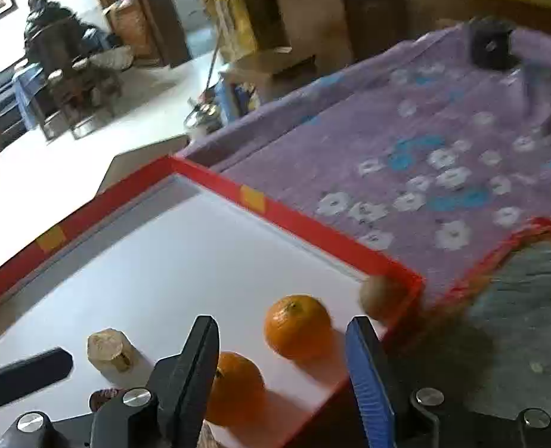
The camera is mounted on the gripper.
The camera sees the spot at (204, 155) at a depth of 35.5 cm.
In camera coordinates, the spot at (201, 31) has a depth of 375.0 cm.
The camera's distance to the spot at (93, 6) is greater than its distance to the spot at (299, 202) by 342.3 cm.
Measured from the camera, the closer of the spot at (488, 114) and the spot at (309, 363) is the spot at (309, 363).
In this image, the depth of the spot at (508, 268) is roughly 18.4 cm.
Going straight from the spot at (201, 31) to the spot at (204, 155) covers 409.1 cm.
